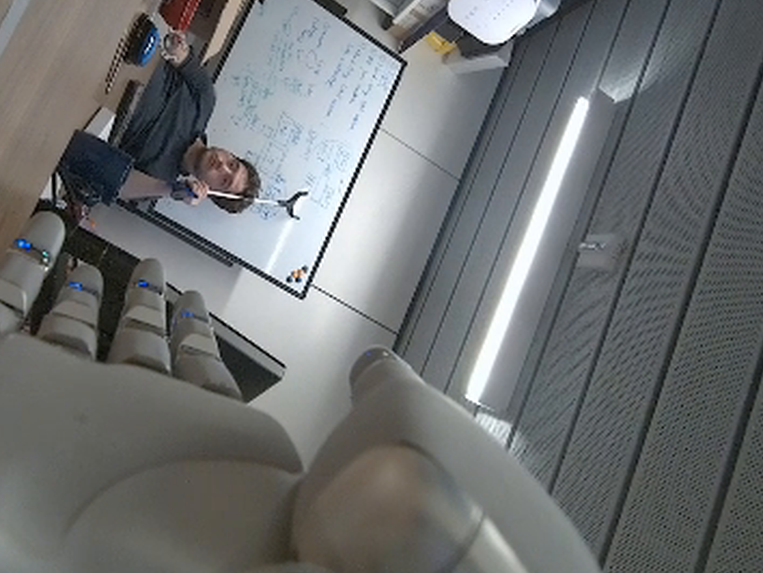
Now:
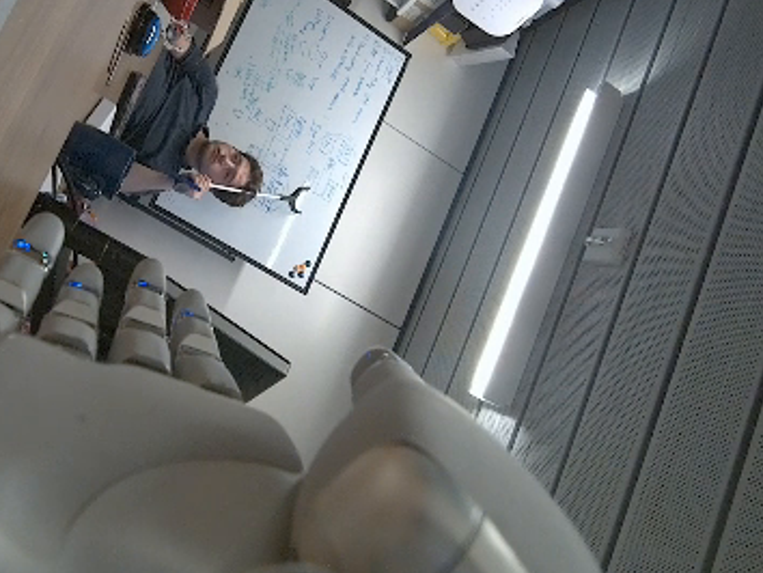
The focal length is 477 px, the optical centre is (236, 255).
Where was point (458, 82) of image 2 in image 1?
[453, 90]
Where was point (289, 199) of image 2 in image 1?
[287, 204]
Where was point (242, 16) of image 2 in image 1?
[240, 24]
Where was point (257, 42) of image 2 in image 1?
[255, 50]
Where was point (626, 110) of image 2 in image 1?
[619, 118]
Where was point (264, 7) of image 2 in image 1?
[261, 16]
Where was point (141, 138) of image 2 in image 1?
[139, 146]
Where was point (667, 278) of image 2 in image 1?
[659, 284]
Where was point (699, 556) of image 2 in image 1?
[692, 559]
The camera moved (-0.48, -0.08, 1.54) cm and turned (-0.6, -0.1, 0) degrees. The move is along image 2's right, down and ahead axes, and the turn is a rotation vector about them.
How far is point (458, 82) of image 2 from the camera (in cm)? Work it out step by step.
In image 1: (453, 90)
Lens distortion: small, but non-square pixels can throw off triangulation
Depth: about 266.4 cm
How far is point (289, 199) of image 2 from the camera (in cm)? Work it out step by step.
In image 1: (287, 204)
Lens distortion: small
With the camera's turn undone = (287, 204) rotated by (0.6, 0.1, 0) degrees = (288, 199)
Parallax in x = 288 - 289 = -1 px, too small to triangulate
Depth: about 215.0 cm
